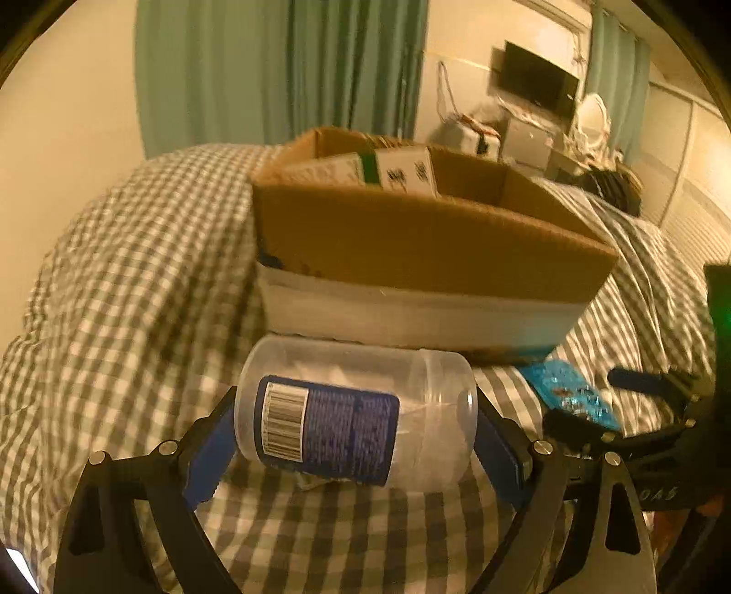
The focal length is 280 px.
The spot at pixel (567, 390) has a depth from the camera of 0.155 meters.
The blue blister pack at (571, 393) has a depth from the camera of 0.152 meters.
The spot at pixel (328, 365) has a depth from the camera of 0.105 meters.
